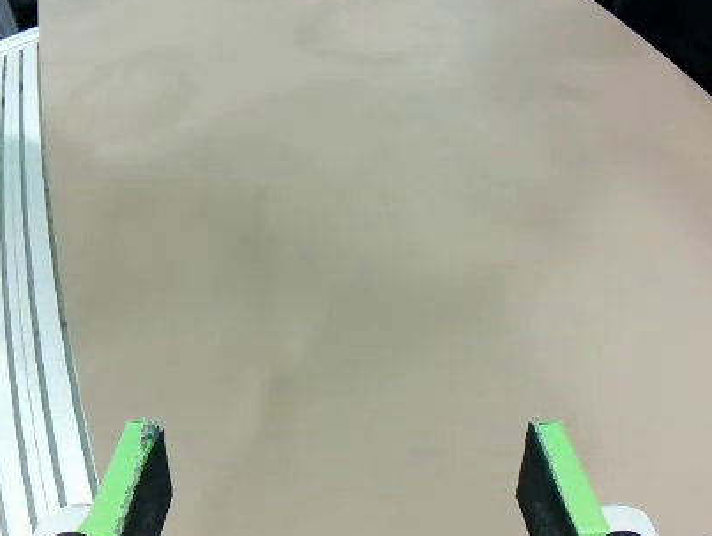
Q1. From the camera's point of view, which is nearer: the point at (248, 161) or the point at (205, 292)?
A1. The point at (205, 292).

Q2. Checking: how far is the point at (590, 69) from my camera right now?
A2. 56 cm.

Q3. Is the point at (569, 142) farther from the camera than the point at (193, 529), or is it the other way around?
A3. The point at (569, 142).

